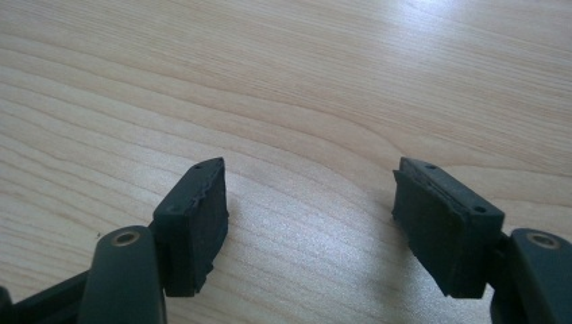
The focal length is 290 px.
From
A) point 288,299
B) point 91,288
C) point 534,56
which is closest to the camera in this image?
point 91,288

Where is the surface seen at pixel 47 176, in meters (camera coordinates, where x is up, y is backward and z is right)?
(-0.006, -0.119, -0.097)

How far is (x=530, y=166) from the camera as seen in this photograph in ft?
0.40

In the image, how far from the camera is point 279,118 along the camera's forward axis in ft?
0.44

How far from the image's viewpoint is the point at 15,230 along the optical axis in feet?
0.35

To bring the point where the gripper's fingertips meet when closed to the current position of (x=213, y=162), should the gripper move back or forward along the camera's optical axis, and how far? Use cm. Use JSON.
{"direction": "back", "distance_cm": 2.4}

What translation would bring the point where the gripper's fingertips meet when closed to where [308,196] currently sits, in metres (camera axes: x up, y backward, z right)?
(-0.007, -0.002, 0.000)

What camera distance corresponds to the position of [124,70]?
0.15m

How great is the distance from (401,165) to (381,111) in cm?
4.8

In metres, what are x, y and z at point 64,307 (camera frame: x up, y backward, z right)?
(-0.028, -0.056, -0.043)

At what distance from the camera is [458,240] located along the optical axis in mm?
65

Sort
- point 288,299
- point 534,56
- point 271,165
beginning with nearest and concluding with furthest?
point 288,299
point 271,165
point 534,56

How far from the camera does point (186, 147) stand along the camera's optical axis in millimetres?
126

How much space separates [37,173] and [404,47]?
0.18 m

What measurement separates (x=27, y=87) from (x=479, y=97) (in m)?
0.22

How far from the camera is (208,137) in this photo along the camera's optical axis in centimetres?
12.8

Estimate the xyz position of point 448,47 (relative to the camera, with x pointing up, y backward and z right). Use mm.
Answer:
(61, -155, 87)

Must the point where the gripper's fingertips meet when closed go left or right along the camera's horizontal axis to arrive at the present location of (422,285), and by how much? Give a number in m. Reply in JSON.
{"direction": "right", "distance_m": 0.038}

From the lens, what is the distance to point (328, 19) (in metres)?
0.17

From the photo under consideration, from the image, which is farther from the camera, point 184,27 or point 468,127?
point 184,27

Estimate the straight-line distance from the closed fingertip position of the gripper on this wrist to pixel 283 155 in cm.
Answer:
1.7

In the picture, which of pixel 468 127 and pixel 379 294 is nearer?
pixel 379 294

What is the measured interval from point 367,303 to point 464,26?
0.16m

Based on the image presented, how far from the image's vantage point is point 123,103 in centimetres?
13.8

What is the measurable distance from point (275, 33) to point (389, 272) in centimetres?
13.2

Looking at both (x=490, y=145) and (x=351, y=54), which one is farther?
(x=351, y=54)

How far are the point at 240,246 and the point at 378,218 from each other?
0.171 ft
